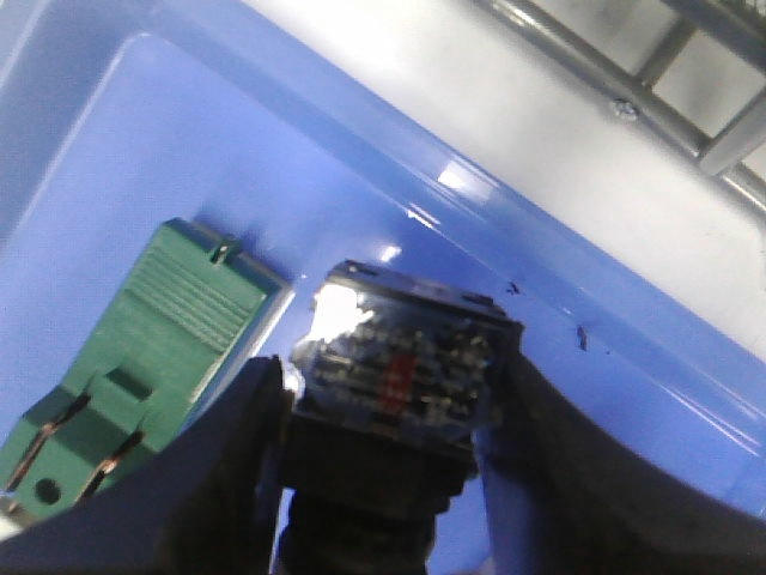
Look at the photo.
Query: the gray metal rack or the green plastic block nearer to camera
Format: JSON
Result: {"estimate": "gray metal rack"}
